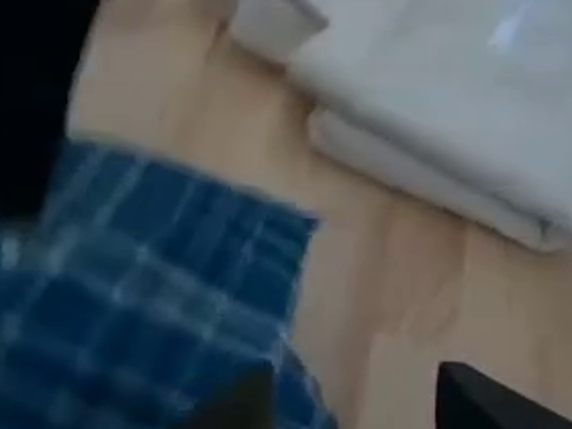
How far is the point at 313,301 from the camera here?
35.6cm

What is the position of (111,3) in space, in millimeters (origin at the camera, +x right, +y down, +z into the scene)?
(-117, -141, 462)

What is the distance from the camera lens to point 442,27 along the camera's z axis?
43.8 cm

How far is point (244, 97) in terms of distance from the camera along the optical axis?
1.413 ft

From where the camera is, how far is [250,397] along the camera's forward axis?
0.09m

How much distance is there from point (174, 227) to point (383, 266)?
144 millimetres

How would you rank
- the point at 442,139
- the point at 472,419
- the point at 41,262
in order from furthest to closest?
1. the point at 442,139
2. the point at 41,262
3. the point at 472,419

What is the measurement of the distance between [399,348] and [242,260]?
119 mm

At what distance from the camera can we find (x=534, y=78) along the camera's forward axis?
0.43 metres

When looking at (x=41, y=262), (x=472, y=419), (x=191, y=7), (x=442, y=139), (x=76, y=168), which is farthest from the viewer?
(x=191, y=7)

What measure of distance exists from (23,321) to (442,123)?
0.26 meters

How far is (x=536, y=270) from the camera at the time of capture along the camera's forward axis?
38.9 centimetres

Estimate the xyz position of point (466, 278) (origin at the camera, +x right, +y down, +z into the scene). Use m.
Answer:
(0.105, 0.037, 0.379)

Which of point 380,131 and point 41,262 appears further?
point 380,131

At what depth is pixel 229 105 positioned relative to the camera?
42.6 cm

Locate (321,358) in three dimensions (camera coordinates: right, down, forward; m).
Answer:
(0.019, 0.075, 0.338)

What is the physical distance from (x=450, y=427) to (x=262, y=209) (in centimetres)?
22.5

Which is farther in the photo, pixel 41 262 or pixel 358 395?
pixel 358 395

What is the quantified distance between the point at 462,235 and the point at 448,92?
86mm

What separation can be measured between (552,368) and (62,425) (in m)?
0.26

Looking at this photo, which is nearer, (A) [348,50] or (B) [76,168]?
(B) [76,168]

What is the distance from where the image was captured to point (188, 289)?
0.834 feet

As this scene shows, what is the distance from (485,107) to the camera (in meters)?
0.40
